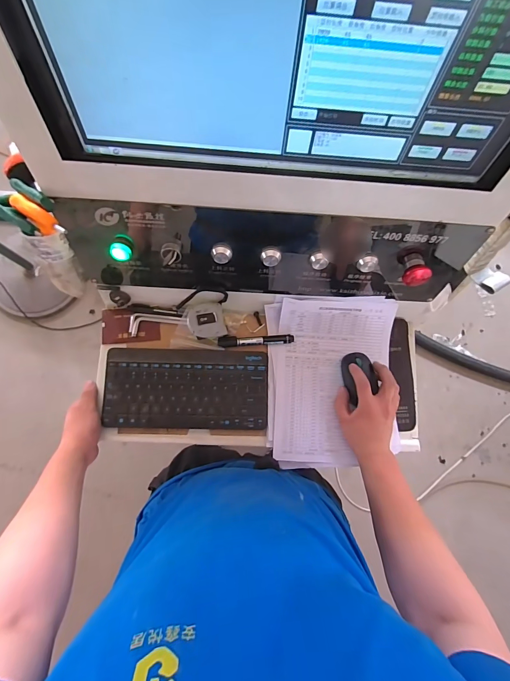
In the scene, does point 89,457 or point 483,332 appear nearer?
point 89,457

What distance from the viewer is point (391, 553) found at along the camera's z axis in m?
0.449

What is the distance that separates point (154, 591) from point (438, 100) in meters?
0.516

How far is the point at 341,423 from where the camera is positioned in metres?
0.549

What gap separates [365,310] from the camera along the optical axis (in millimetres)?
579

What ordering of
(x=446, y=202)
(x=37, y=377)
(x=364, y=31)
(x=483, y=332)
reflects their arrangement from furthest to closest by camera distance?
(x=483, y=332) > (x=37, y=377) > (x=446, y=202) > (x=364, y=31)

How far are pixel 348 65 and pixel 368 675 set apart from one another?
19.41 inches

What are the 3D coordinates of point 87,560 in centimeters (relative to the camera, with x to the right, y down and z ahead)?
(-65.0, 85.2, 123.6)

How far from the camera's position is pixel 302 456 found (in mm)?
563

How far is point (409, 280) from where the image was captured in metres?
0.477

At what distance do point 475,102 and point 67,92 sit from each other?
1.351 ft

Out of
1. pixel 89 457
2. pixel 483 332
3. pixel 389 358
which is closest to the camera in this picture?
pixel 89 457

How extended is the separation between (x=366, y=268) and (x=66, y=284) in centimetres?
47.6

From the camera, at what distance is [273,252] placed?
468 mm

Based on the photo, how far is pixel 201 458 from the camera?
0.671 meters

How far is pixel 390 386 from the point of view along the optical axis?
20.86 inches

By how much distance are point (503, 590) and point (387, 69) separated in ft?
6.838

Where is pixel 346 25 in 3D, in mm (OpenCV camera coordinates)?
(78, -268, 271)

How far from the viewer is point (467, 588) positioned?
1.253 feet

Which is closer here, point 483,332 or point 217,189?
point 217,189

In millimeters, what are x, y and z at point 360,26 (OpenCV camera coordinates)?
(90, -268, 271)

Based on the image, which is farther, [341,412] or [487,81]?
[341,412]

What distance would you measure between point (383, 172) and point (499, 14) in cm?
14.7
